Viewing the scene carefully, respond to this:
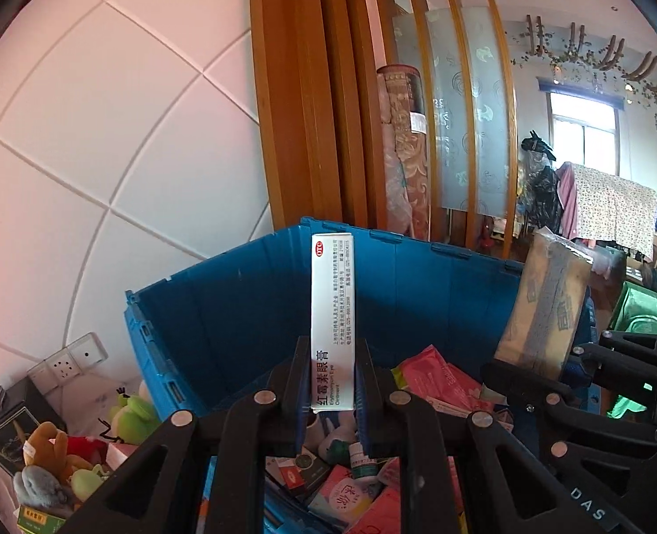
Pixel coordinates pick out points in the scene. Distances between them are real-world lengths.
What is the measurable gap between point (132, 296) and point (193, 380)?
0.705ft

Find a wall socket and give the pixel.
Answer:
(68, 362)

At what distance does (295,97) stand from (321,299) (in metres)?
0.740

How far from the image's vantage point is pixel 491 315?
34.6 centimetres

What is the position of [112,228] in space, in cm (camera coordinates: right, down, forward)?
(-49.6, -9.4, 47.3)

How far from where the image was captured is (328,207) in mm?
814

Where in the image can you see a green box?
(37, 519)

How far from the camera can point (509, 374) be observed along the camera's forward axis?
9.8cm

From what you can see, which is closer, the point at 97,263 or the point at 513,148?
the point at 97,263

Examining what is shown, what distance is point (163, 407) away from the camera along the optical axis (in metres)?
0.177

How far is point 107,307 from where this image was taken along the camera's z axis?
488 millimetres

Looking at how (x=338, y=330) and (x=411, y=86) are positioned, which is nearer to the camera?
(x=338, y=330)

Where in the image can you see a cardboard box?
(545, 305)

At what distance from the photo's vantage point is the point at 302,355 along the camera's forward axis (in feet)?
0.324

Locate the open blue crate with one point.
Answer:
(242,296)

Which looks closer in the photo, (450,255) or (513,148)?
(450,255)

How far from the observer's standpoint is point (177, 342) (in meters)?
0.417

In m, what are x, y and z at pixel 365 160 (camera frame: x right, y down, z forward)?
(0.132, -0.388, 0.928)

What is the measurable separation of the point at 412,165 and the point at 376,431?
1190 millimetres

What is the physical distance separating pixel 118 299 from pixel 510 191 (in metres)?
1.547

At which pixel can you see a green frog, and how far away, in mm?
(134, 415), 339 mm

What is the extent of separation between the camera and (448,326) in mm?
403

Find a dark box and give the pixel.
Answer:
[8, 424]
